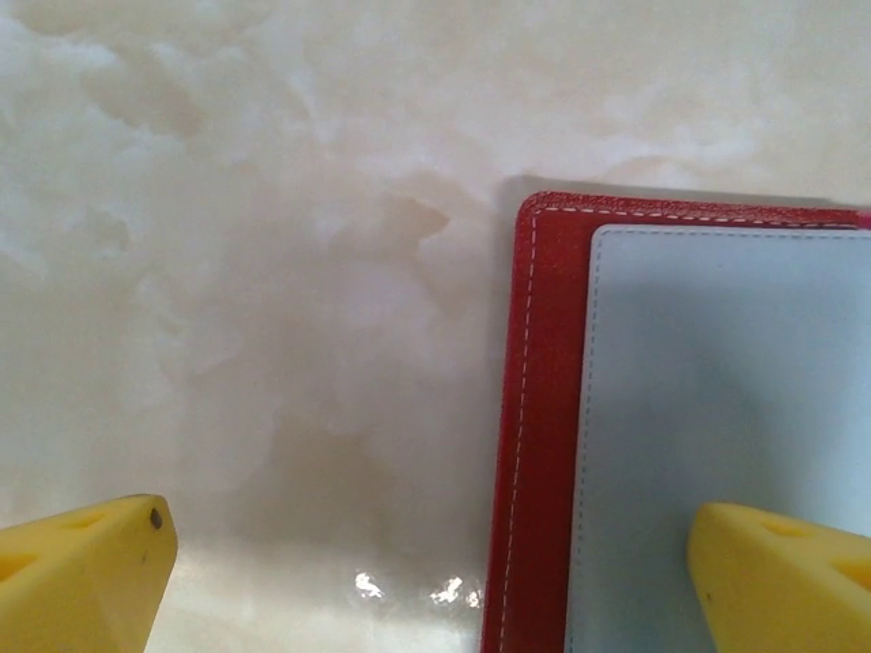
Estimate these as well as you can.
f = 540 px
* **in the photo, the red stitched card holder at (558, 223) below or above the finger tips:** above
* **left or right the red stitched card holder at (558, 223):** right
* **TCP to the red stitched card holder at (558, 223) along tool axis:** 26 millimeters
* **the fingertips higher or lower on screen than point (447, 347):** lower
